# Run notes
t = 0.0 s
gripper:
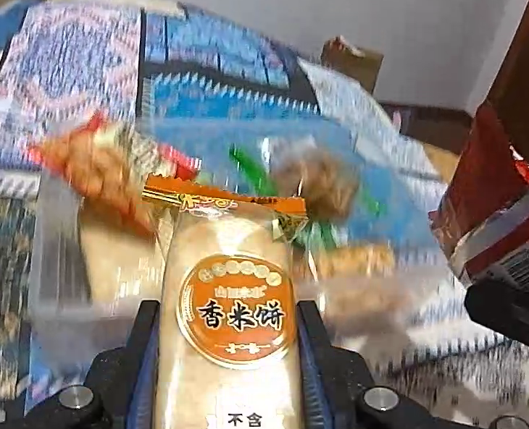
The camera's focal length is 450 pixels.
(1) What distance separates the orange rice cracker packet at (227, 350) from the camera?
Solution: 0.10m.
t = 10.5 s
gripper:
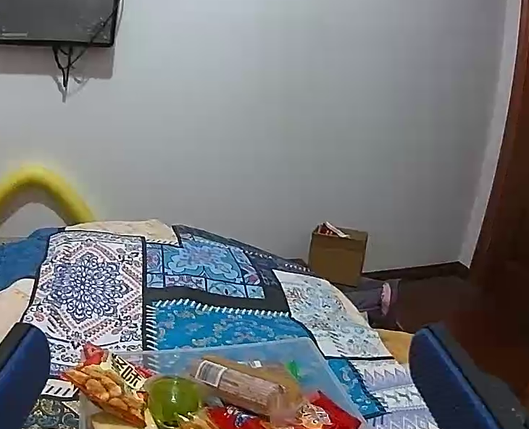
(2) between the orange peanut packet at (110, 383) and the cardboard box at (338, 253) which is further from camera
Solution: The cardboard box.
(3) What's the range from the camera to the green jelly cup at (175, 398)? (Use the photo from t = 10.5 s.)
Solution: 0.37m.
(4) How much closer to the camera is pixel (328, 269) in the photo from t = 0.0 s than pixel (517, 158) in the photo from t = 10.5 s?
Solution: 1.70m.
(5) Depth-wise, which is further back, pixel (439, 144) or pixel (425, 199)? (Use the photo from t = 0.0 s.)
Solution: Pixel (439, 144).
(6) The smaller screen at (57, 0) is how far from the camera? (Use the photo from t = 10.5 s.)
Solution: 1.12m.
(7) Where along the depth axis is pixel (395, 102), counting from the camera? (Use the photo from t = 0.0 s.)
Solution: 1.98m.
